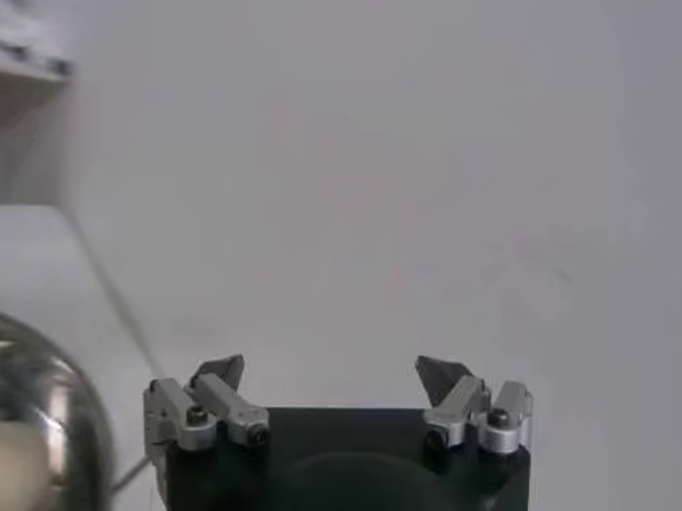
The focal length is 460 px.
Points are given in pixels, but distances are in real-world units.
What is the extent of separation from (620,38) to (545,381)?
0.689ft

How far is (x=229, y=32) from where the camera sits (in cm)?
48.5

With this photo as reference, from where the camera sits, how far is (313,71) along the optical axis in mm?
413

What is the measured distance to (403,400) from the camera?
0.38 metres

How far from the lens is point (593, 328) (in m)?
0.29

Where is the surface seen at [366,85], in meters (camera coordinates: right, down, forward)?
(0.020, -0.140, 0.376)

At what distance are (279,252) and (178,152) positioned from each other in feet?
0.72

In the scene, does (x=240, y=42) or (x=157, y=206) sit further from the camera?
(x=157, y=206)

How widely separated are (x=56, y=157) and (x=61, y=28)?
0.733 ft

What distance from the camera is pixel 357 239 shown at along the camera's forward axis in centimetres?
39.6

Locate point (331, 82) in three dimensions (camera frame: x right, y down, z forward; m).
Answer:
(-0.009, -0.152, 0.401)

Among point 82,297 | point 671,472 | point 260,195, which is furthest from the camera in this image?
point 82,297

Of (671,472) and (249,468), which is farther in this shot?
(671,472)

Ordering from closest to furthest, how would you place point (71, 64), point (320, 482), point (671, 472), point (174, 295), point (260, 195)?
point (320, 482)
point (671, 472)
point (260, 195)
point (174, 295)
point (71, 64)

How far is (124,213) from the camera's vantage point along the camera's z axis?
665 mm

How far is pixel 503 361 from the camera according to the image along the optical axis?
1.064 feet

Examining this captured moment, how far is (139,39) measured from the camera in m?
0.60

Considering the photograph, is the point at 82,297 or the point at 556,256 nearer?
the point at 556,256

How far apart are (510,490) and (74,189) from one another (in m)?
0.84

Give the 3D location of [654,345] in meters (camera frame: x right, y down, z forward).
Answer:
(0.177, 0.051, 0.268)

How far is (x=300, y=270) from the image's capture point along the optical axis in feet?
1.46

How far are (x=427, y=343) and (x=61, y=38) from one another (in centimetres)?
81.3

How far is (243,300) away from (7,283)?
0.38 m
